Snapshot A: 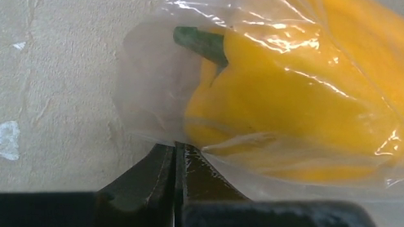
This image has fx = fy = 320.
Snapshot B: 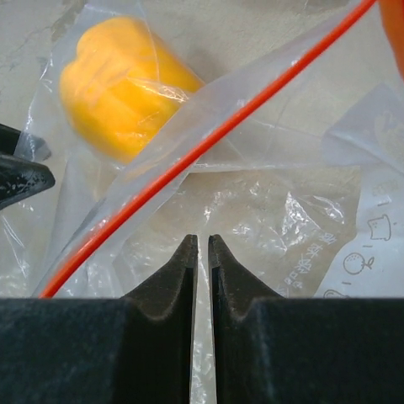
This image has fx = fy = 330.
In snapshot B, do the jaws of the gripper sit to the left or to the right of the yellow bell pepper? Right.
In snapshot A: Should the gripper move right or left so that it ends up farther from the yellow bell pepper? Left.
